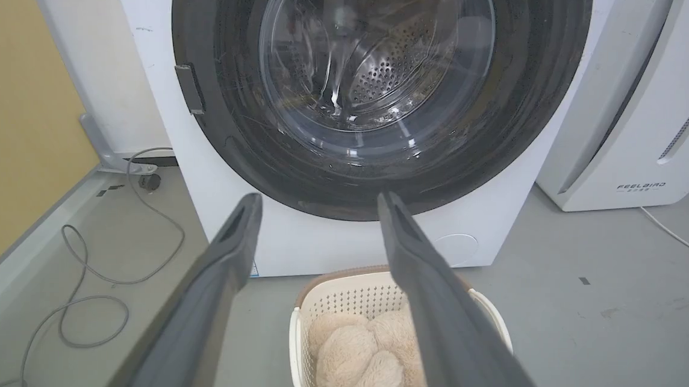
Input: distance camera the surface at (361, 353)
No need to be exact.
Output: 45 centimetres.
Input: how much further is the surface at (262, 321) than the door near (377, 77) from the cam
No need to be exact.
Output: 16 centimetres.
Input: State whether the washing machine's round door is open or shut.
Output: The washing machine's round door is shut.
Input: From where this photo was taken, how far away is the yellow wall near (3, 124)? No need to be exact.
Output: 63 centimetres.
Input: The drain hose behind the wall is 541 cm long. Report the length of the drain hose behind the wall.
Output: 541 cm
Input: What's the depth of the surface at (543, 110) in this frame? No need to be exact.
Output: 40 centimetres.
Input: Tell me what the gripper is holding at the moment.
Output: The gripper isn't holding anything; its fingers are apart and empty.
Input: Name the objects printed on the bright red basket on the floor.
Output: The basket isn't red; it's cream, with no printed objects visible.
